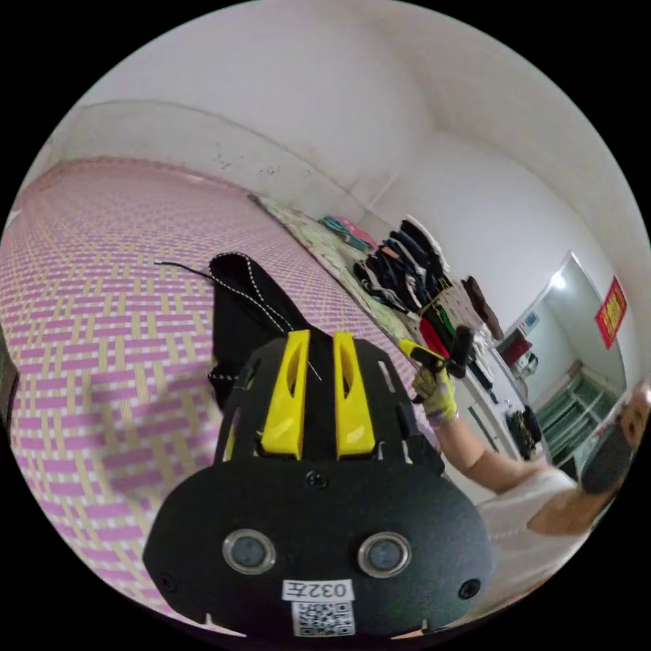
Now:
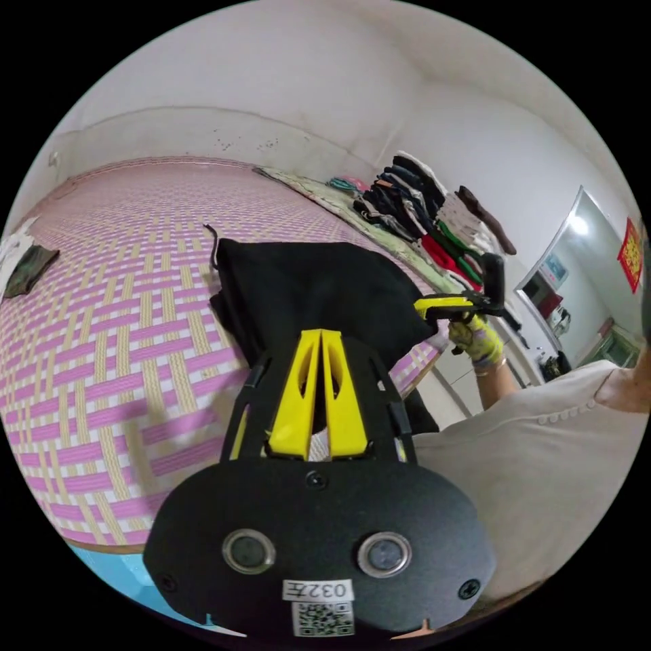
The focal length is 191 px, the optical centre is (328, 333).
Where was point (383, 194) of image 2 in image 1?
[388, 267]
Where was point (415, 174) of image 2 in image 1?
[423, 249]
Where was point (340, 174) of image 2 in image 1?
[335, 214]
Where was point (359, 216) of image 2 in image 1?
[359, 285]
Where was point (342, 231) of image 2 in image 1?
[348, 316]
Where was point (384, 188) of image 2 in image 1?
[389, 259]
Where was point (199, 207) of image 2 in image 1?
[193, 289]
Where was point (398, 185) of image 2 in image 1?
[404, 258]
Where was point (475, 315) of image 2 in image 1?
moved
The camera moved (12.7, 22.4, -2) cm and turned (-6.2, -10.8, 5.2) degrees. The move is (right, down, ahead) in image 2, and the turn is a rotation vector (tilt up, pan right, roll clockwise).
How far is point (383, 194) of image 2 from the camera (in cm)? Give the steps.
In image 1: (388, 267)
Lens distortion: too large to triangulate
Estimated depth ≈ 72.0 cm
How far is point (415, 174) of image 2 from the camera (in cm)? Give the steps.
In image 1: (423, 249)
Lens distortion: too large to triangulate
Estimated depth ≈ 63.5 cm
